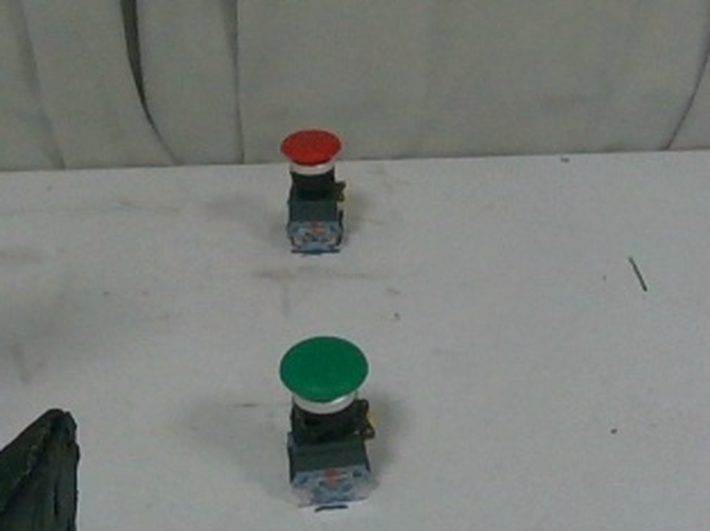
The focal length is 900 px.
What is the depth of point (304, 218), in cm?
58.8
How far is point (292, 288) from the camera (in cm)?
56.9
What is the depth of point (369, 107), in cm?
67.4
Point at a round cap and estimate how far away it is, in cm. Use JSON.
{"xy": [322, 369], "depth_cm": 38.8}
